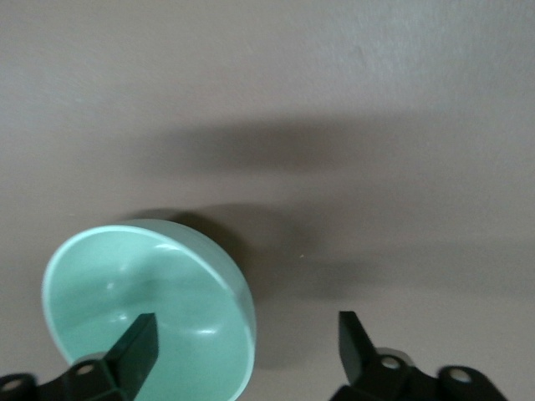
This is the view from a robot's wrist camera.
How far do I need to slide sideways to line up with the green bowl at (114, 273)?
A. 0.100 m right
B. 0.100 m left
B.
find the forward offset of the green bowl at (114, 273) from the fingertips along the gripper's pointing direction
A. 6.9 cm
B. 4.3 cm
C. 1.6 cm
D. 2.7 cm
A.
